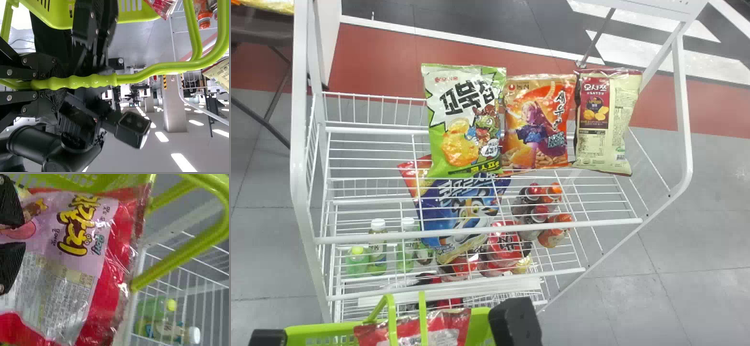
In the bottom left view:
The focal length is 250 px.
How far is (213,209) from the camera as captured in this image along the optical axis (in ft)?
1.21

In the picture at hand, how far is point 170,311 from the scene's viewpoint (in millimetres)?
693

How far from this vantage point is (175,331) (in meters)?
0.70

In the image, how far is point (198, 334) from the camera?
2.282 feet

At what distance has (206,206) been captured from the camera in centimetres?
37.8

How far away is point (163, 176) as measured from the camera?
1.65 meters

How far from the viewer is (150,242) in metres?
0.52
